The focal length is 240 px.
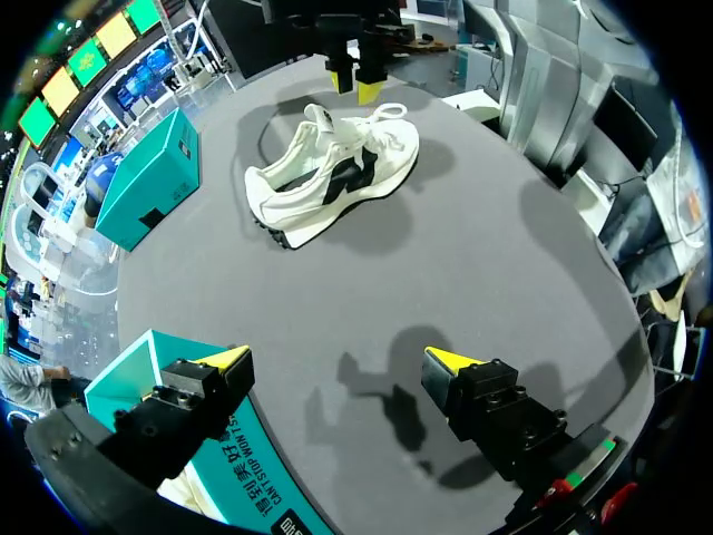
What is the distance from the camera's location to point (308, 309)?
0.298 metres

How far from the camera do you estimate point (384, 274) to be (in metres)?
0.297

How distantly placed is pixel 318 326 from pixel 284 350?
0.055 metres

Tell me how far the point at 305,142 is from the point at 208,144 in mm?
485

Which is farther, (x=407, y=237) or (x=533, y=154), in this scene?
(x=533, y=154)

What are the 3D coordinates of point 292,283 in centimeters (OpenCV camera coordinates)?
(-7.5, 2.5, 31.7)

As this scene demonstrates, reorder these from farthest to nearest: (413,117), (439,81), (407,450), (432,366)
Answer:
1. (439,81)
2. (413,117)
3. (407,450)
4. (432,366)

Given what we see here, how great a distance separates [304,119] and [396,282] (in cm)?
44.9

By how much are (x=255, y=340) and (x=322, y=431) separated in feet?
0.492

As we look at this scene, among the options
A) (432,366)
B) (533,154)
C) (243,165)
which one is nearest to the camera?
(432,366)

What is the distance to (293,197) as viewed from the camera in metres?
0.275

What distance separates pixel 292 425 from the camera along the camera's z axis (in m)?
0.240

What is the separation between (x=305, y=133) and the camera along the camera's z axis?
28.1 centimetres

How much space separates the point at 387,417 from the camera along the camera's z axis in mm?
227

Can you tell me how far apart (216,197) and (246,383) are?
1.476ft

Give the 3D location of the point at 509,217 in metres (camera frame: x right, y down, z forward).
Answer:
(0.246, -0.072, 0.290)

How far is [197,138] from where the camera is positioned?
23.23 inches

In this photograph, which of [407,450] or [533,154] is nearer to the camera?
[407,450]

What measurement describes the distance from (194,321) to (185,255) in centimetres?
14.4

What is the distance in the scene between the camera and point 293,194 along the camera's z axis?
273 millimetres

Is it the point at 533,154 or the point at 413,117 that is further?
the point at 533,154

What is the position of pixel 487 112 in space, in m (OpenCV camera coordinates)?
(0.602, -0.657, 0.716)

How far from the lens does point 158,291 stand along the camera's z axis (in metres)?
0.369
